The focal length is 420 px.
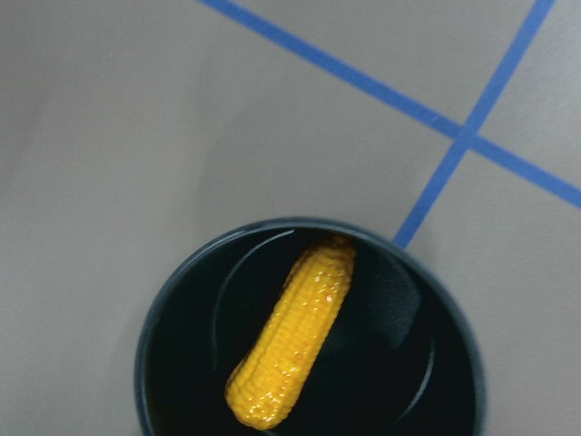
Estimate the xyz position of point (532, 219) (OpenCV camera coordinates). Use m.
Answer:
(0.151, 0.002, 0.261)

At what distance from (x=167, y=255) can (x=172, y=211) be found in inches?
1.27

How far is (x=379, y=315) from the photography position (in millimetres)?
273

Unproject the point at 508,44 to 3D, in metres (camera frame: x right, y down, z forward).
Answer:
(0.134, -0.105, 0.256)

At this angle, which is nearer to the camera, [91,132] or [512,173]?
[512,173]

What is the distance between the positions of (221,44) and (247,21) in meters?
0.023

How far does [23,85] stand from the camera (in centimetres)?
30.8

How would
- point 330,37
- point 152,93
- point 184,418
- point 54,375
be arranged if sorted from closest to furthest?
point 184,418, point 330,37, point 152,93, point 54,375

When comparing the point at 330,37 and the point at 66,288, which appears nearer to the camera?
the point at 330,37

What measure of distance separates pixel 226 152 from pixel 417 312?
16.5 centimetres

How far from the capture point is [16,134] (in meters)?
0.312

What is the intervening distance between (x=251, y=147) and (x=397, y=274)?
0.421 feet

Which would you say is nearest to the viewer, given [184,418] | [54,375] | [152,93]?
[184,418]

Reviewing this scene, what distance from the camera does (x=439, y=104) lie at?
265 millimetres

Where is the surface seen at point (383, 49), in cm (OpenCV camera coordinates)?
(5.9, -10.7, 26.8)

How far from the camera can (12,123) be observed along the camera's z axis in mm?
312

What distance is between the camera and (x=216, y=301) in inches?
11.22

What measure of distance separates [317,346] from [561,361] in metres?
0.157

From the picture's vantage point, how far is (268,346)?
0.247 meters

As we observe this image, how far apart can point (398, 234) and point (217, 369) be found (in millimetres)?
152

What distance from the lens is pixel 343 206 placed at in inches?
10.96

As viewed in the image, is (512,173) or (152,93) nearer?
(512,173)

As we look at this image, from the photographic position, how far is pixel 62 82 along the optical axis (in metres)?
0.303
